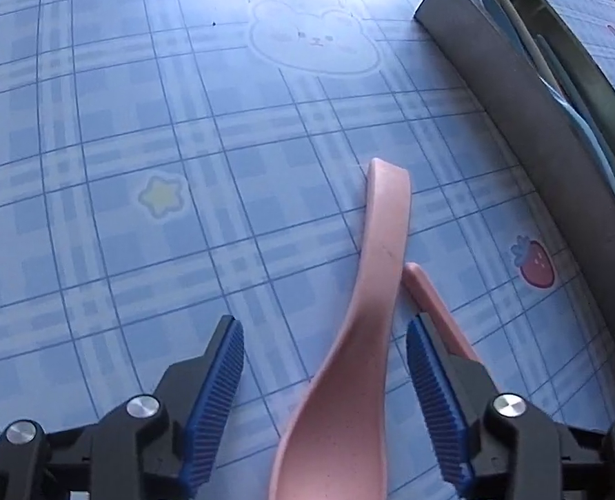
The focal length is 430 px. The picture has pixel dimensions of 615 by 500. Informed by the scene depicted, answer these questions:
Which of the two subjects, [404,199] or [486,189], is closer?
[404,199]

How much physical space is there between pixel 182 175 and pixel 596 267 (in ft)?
0.664

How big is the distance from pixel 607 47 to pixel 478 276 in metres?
0.370

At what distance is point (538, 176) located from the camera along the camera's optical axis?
198 millimetres

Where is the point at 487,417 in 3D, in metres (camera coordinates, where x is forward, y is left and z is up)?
(0.074, -0.035, -0.034)

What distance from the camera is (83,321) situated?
0.390 ft

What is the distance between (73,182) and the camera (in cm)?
13.1

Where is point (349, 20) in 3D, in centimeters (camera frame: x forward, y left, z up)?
(20.0, -2.2, 12.1)

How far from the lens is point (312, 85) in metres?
0.176

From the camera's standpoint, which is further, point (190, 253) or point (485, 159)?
point (485, 159)

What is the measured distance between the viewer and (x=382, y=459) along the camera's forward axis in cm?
12.1

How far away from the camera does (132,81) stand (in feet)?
0.491

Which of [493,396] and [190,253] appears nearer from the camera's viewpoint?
[493,396]

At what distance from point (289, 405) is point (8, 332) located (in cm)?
9.4

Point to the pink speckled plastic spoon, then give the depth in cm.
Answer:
[335,441], 11.9 cm

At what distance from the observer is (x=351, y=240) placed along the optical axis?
158mm

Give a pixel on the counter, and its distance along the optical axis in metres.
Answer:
[51, 165], 0.129 metres

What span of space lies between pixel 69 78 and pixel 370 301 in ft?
0.468

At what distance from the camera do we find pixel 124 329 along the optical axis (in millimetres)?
122
